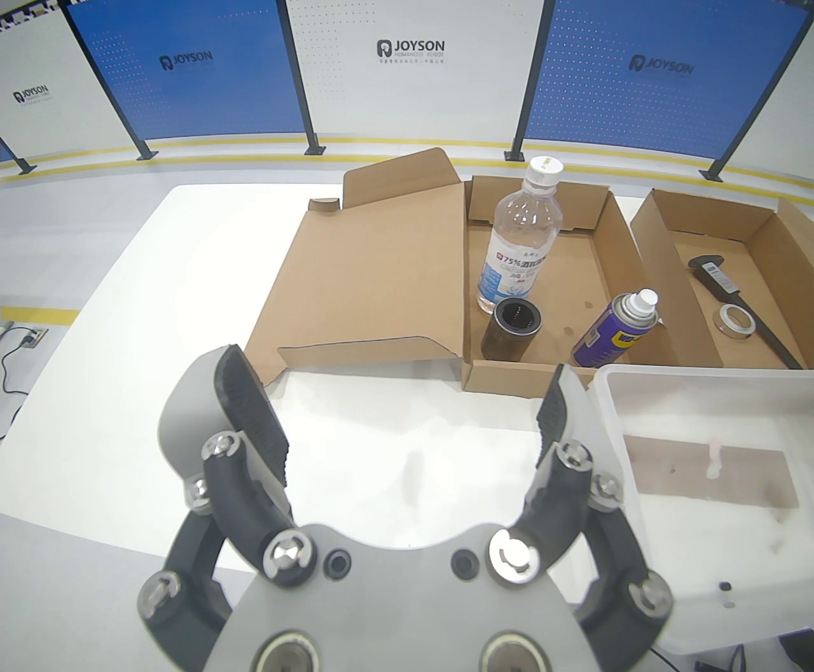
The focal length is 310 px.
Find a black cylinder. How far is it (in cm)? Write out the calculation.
Position in the image: (516, 322)
Endpoints: (489, 322), (531, 339)
Size in pixels = √((531 − 489)² + (339 − 322)²) = 45 px
True size ≈ 4.5 cm
Depth = focal length × true size ÷ size in pixels = 310 × 4.5 ÷ 45 = 31.0 cm
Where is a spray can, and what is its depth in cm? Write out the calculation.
Position in the image: (628, 315)
Endpoints: (601, 313), (632, 344)
Size in pixels = √((632 − 601)² + (344 − 313)²) = 44 px
True size ≈ 4.2 cm
Depth = focal length × true size ÷ size in pixels = 310 × 4.2 ÷ 44 = 29.6 cm
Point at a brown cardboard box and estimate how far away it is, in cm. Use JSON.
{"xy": [377, 279], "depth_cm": 39.0}
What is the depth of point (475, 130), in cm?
207.2
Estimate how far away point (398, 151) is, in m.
2.193
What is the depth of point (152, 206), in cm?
200.3
